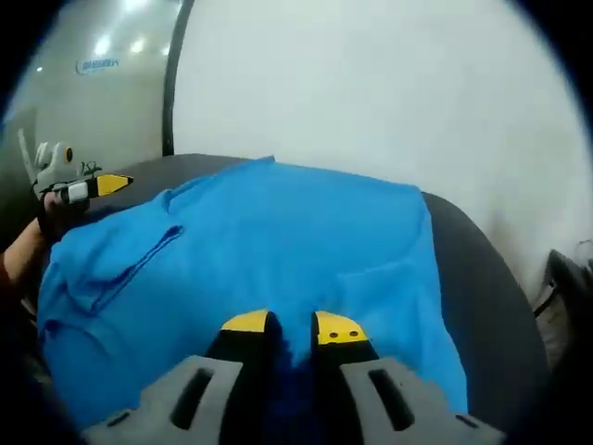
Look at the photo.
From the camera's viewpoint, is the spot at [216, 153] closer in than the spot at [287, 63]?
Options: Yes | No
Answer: No
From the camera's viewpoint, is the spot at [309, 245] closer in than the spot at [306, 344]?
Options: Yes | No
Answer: No
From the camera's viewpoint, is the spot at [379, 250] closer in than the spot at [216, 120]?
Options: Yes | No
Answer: Yes
